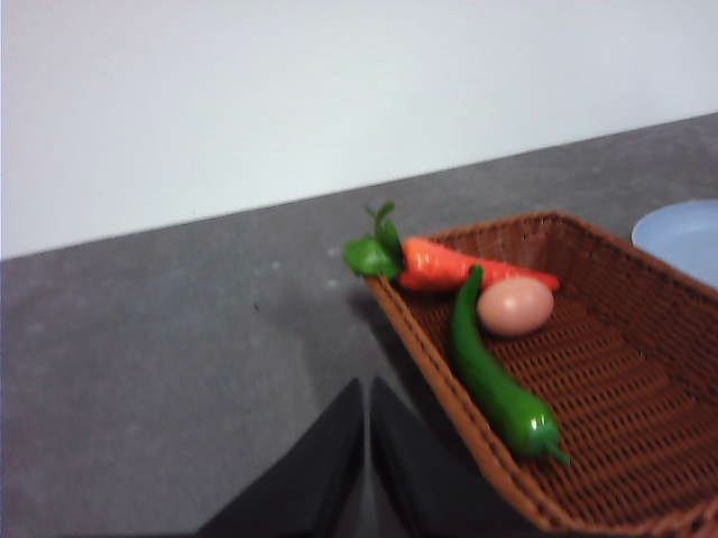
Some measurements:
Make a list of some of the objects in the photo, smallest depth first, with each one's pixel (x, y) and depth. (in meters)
brown tray: [625, 360], 0.354 m
brown egg: [521, 305], 0.368 m
red carrot: [429, 265], 0.400 m
light blue plate: [684, 235], 0.499 m

